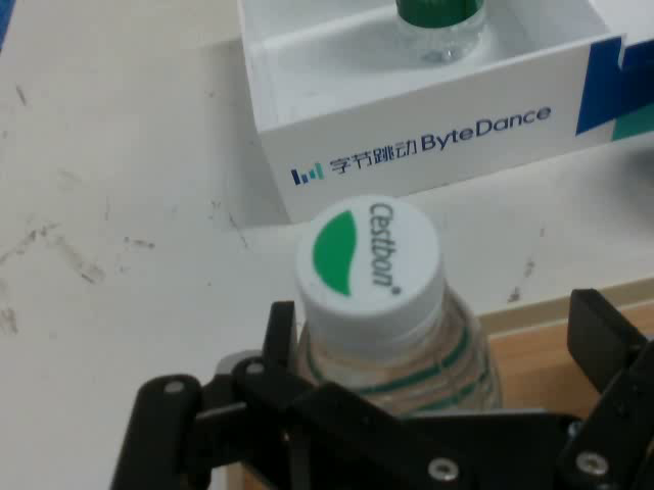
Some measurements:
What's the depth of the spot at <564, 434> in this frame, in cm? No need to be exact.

~11 cm

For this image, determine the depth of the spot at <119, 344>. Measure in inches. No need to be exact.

~13 in

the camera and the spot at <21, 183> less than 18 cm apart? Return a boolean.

False

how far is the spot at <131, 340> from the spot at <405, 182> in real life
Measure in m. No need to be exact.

~0.18 m

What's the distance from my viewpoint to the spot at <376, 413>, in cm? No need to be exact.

~11 cm

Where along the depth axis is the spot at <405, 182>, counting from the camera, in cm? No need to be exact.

~36 cm

